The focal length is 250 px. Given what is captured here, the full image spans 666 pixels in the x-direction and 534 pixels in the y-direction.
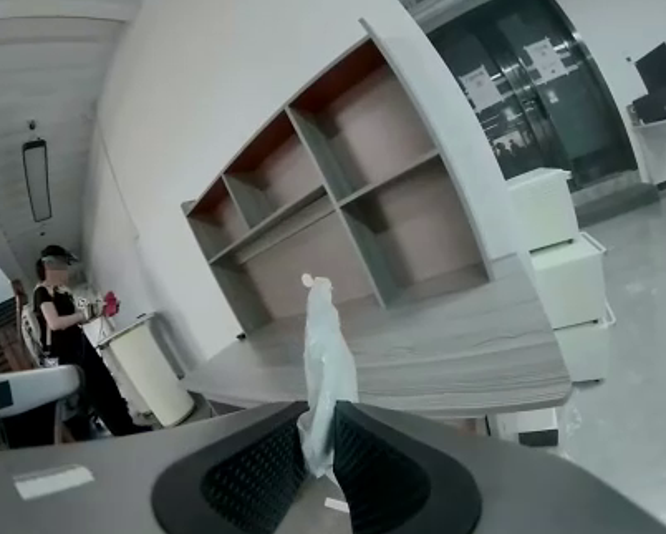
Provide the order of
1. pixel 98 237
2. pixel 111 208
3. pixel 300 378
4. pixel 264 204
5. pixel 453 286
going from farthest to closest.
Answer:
pixel 98 237
pixel 111 208
pixel 264 204
pixel 453 286
pixel 300 378

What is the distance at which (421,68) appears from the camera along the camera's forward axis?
19.08 inches

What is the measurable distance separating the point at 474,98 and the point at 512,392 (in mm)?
3283

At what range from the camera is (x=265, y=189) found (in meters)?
0.823

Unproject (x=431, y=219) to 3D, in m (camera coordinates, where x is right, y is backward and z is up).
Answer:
(0.243, -0.593, 0.118)

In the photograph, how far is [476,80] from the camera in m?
2.250

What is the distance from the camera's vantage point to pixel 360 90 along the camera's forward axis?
1.847 feet

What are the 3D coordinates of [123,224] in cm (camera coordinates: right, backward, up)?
(-165.8, -162.0, 35.9)

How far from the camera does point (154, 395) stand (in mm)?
1306

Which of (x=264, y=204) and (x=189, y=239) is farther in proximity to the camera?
(x=189, y=239)

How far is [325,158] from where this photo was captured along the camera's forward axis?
1.957 ft

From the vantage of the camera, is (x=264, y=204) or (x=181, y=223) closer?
(x=264, y=204)

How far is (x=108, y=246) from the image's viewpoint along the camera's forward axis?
2014 millimetres

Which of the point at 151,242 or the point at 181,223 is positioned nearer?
the point at 181,223

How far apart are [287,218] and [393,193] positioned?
347 mm

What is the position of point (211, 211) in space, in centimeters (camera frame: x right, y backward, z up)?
(-50.8, -97.4, 23.8)

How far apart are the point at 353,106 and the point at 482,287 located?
52.8 cm

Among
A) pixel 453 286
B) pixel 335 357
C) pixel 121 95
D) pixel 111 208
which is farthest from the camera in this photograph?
pixel 111 208

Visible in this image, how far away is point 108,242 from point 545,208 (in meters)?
3.271

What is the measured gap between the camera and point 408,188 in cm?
59.7

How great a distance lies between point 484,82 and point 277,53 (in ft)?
9.259

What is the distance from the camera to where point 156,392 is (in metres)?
1.315

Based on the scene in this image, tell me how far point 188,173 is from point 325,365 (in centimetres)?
121.5
